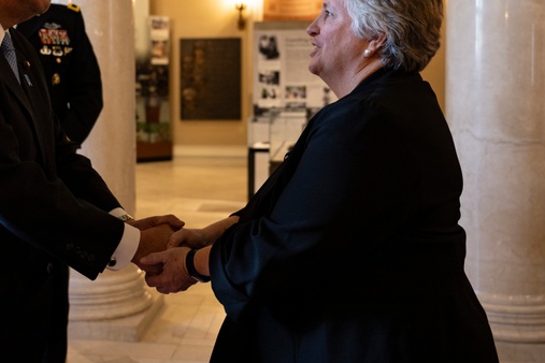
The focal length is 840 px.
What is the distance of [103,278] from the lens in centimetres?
475

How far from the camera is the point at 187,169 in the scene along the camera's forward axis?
1360cm

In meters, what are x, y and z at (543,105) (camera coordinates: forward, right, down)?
(4.46, 1.37, -0.39)

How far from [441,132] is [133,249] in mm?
753

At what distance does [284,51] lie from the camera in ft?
43.7

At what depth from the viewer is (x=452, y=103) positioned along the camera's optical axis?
4.63m

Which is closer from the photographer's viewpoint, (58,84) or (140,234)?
(140,234)

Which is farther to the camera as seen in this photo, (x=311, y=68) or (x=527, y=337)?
(x=527, y=337)

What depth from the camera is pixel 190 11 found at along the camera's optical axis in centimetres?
1499

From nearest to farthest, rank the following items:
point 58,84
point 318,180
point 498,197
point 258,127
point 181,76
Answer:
point 318,180 → point 58,84 → point 498,197 → point 258,127 → point 181,76

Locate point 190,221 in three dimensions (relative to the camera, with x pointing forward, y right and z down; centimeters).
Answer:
(851, -83, 41)

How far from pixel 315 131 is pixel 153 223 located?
76 centimetres

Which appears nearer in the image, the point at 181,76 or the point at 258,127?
the point at 258,127

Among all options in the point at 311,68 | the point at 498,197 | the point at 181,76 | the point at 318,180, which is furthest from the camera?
the point at 181,76

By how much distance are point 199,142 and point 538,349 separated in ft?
36.5

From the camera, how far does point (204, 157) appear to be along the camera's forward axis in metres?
15.1

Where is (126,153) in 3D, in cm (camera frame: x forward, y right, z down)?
(481, -84, -16)

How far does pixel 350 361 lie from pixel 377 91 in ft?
1.78

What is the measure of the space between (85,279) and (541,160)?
2501 millimetres

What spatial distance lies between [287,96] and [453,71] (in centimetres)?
858

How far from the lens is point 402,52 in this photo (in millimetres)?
1787

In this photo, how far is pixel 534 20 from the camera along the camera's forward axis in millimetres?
4383

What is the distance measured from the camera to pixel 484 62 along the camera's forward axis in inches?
174
